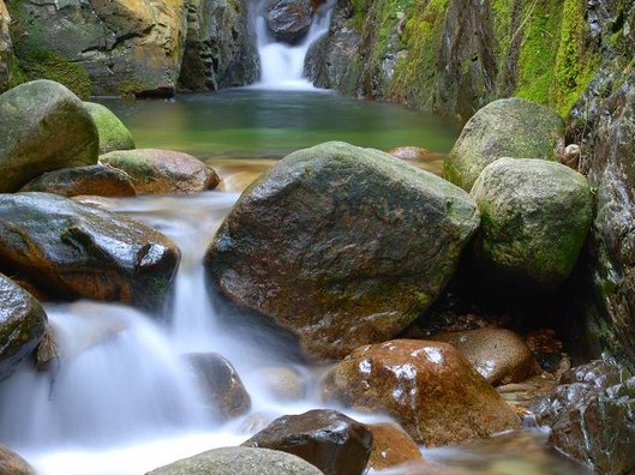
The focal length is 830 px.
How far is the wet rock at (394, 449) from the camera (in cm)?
446.1
